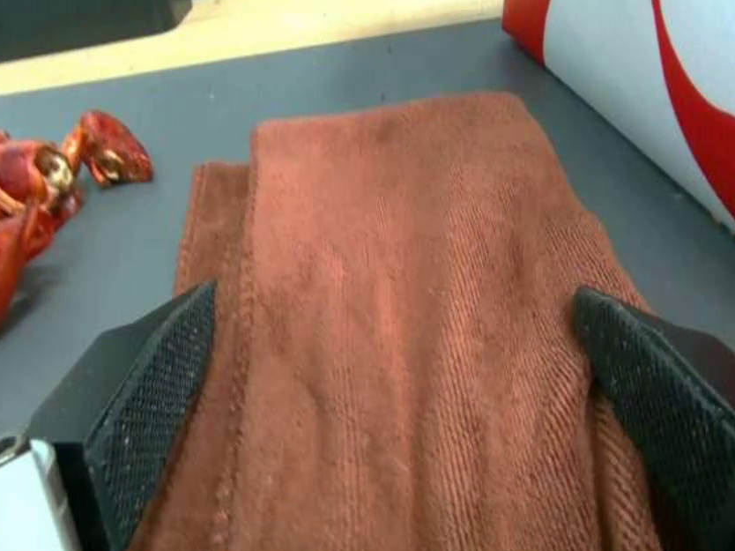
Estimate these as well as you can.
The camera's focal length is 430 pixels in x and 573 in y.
### How much is the distance from the folded rust-brown towel @ 408,327 to the point at 534,345 (cm)? Format: JSON
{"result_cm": 3.4}

### How much is the distance from the point at 42,546 to the point at 611,278 (cm)? Format: JSON
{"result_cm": 14.0}

### How much is the distance from the point at 374,321 to the point at 478,200 (cm)? Format: JSON
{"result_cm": 5.4}

### How much is the distance from the point at 85,319 to the point at 186,41 (cm)? Format: JSON
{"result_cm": 33.5}

### Looking at this photo, what's the depth of the point at 42,546 (cm)? Format: JSON
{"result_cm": 5.8}

### More than 6 cm between the camera and the point at 374,321? Format: JSON
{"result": true}

### In this picture, how far from the camera is the folded rust-brown towel @ 408,327 (cm)? Format: JSON
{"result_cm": 12.5}

